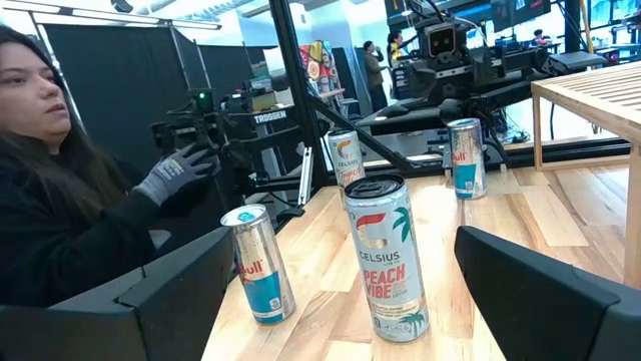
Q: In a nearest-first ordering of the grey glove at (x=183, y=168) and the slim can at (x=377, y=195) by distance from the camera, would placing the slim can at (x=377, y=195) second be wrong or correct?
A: Wrong.
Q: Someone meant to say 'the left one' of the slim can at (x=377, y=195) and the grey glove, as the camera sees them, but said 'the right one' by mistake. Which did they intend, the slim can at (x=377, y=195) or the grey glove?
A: The grey glove.
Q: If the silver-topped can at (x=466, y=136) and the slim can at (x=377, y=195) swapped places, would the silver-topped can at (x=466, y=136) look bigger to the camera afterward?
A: Yes.
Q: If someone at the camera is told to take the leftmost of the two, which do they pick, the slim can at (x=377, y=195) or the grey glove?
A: The grey glove.
